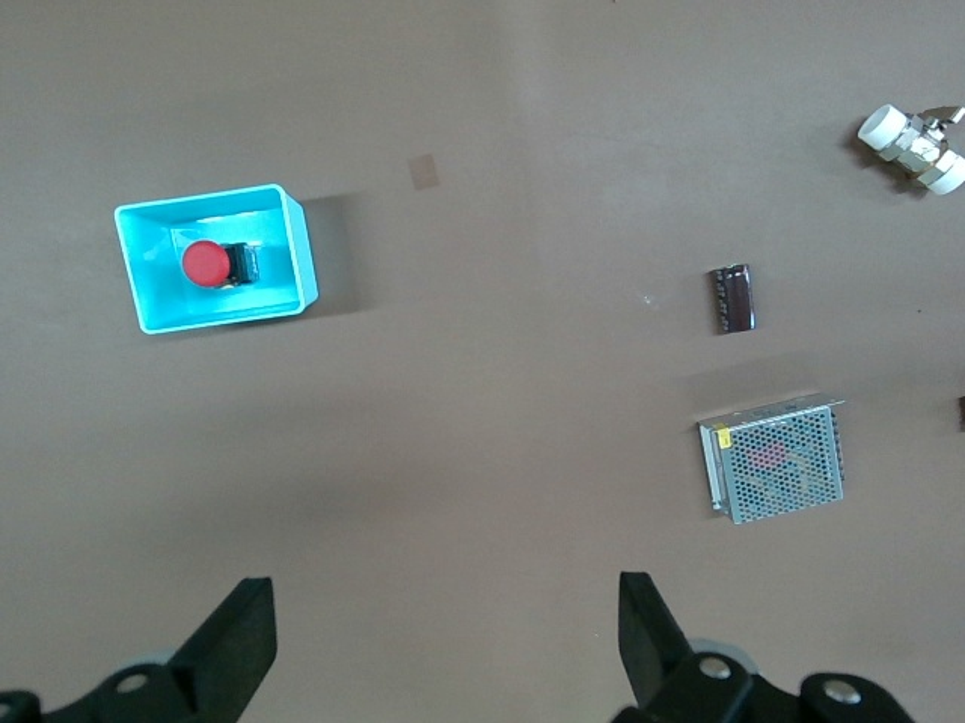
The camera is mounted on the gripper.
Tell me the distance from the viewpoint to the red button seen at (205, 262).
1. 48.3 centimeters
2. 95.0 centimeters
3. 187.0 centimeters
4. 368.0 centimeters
1.
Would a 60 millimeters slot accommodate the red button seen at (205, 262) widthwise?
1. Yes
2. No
1.
